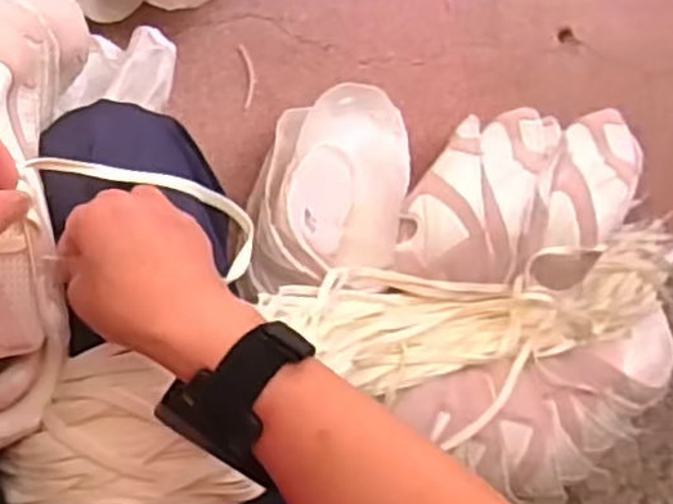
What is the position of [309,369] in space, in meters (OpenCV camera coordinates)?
(-0.014, 0.048, 0.341)

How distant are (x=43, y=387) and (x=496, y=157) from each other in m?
0.577

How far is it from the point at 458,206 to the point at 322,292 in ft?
0.566

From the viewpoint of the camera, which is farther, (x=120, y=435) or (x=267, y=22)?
(x=267, y=22)

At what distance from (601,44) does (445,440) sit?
1.848ft

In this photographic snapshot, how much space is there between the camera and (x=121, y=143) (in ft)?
1.559

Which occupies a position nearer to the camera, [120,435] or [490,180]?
[120,435]

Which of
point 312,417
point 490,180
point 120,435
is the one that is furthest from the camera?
point 490,180

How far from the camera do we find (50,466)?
42.4 cm

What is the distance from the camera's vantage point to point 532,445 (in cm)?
83.6

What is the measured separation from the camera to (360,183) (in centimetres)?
90.3

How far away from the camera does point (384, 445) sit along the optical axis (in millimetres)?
319

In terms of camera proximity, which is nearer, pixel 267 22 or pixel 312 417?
pixel 312 417

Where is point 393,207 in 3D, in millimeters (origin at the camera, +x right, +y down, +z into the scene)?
(50, -47, 896)

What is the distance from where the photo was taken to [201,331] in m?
0.342

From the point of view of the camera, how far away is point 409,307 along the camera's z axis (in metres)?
0.830

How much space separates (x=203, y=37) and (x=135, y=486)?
61.9cm

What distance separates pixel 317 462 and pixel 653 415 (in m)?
0.861

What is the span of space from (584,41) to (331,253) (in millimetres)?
444

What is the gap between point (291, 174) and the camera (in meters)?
0.825

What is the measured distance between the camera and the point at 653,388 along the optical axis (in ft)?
3.085

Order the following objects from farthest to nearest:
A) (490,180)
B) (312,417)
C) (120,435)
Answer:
(490,180) → (120,435) → (312,417)

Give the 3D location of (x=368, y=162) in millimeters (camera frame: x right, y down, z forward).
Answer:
(26, -96, 905)
